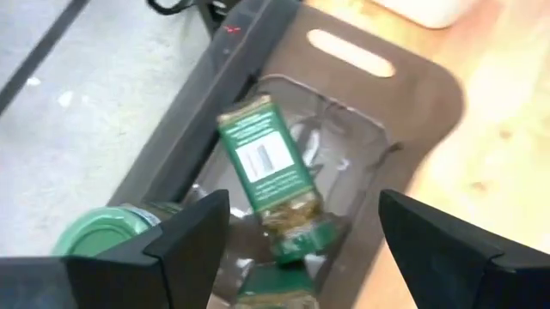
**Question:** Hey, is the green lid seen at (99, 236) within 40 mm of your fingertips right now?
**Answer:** No

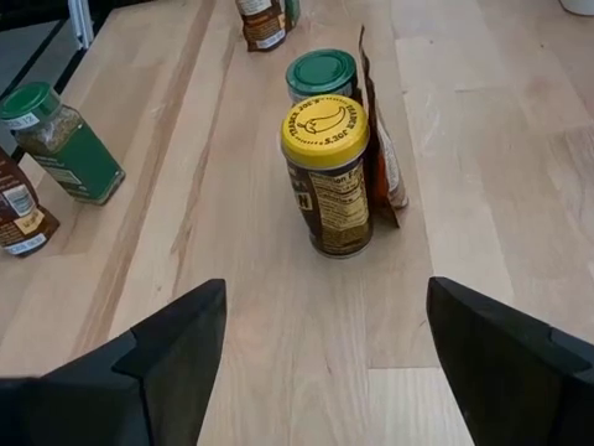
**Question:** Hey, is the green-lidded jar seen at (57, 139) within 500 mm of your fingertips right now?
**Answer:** Yes

